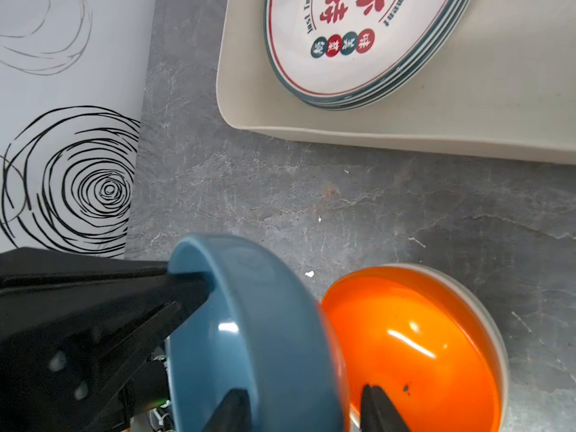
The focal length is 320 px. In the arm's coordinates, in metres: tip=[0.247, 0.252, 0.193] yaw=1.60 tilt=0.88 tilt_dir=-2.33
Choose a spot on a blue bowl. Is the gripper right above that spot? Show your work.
Blue bowl: at (255, 342)
Where the gripper would land: (299, 401)
Offset right in the image ≈ -0.003 m
Offset up in the image ≈ 0.018 m
Image right, in the arm's axes = (cos(yaw), sin(yaw)) = (cos(1.60), sin(1.60)) = (-0.029, 1.000)
Image up, in the arm's axes = (-sin(yaw), cos(yaw)) = (-1.000, -0.029)
Move = offset right × image right + offset up × image up = -0.003 × (-0.029, 1.000) + 0.018 × (-1.000, -0.029) = (-0.018, -0.004) m
Goal = tip + move = (0.247, 0.252) + (-0.018, -0.004) = (0.229, 0.248) m
Distance to move = √((-0.018)² + (-0.004)²) = 0.018 m
Lined up (within 0.02 m)? 0.018 < 0.02, so yes
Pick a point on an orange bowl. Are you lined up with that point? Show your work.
Orange bowl: at (418, 334)
Where the gripper would land: (299, 401)
Offset right in the image ≈ -0.011 m (as if seen from straight overhead; perspective puts the point's pixel right of the landing spot)
Offset up in the image ≈ -0.005 m (as if seen from straight overhead; perspective puts the point's pixel above the landing spot)
Image right, in the arm's axes = (cos(yaw), sin(yaw)) = (cos(1.60), sin(1.60)) = (-0.029, 1.000)
Image up, in the arm's axes = (-sin(yaw), cos(yaw)) = (-1.000, -0.029)
Move = offset right × image right + offset up × image up = -0.011 × (-0.029, 1.000) + (-0.005) × (-1.000, -0.029) = (0.005, -0.011) m
Goal = tip + move = (0.247, 0.252) + (0.005, -0.011) = (0.252, 0.241) m
Distance to move = √(0.005² + (-0.011)²) = 0.012 m
Lined up (within 0.02 m)? 0.012 < 0.02, so yes
